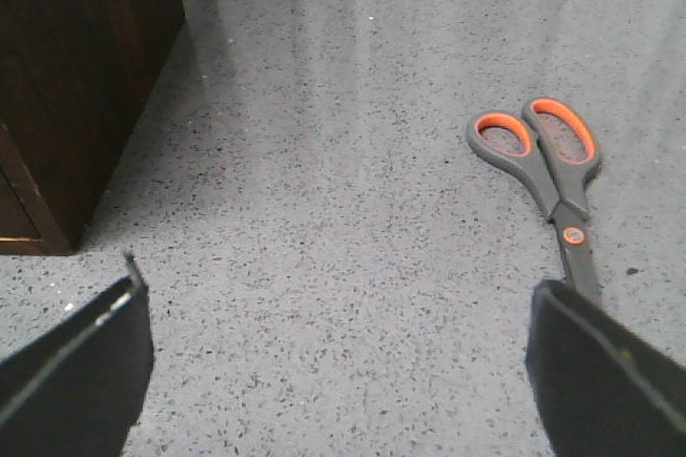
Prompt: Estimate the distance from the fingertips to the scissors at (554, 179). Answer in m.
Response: 0.268

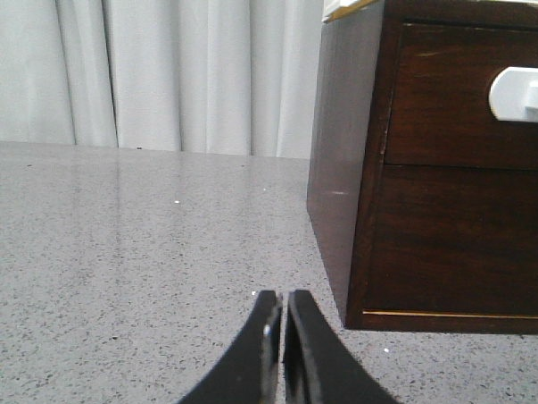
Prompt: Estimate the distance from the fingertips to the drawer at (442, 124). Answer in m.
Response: 0.187

